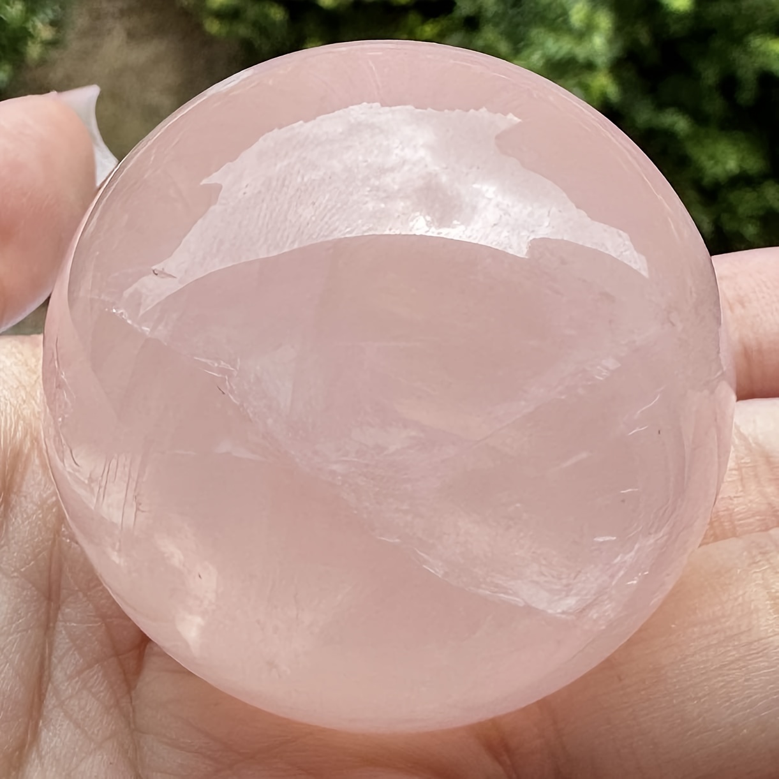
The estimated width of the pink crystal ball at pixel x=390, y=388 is 2.4 inches.
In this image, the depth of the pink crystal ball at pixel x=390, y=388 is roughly 4.6 inches.
